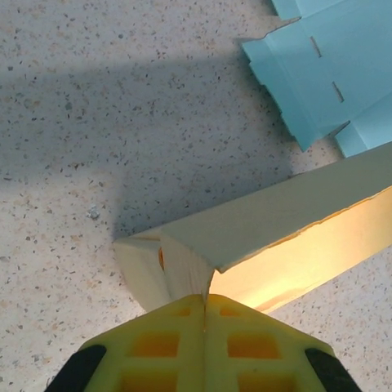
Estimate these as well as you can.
how do i move the hand so it points straight at the box @ (291,220), left/right and up/down
(A) left 3.1 cm, up 1.3 cm
(B) right 3.1 cm, up 1.3 cm
B
How far should the end effector advance along its axis to be level with the box @ (291,220)?
(A) 3.1 cm
(B) 1.5 cm
(C) 6.4 cm
(D) 0.7 cm
A
